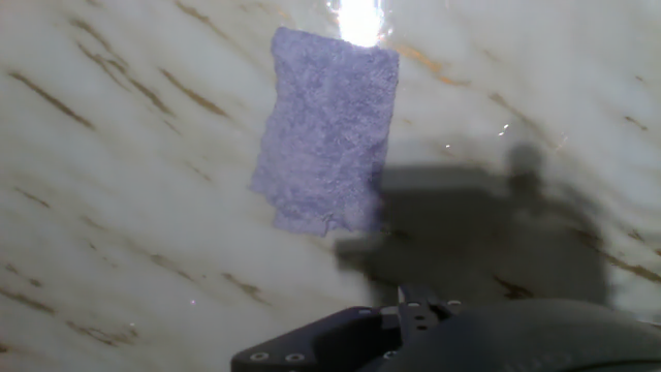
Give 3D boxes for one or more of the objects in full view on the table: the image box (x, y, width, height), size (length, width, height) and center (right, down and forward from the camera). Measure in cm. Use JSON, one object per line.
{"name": "purple cloth", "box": [251, 28, 148, 208], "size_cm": [17.0, 11.3, 4.0], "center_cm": [-0.7, -3.6, 39.8]}

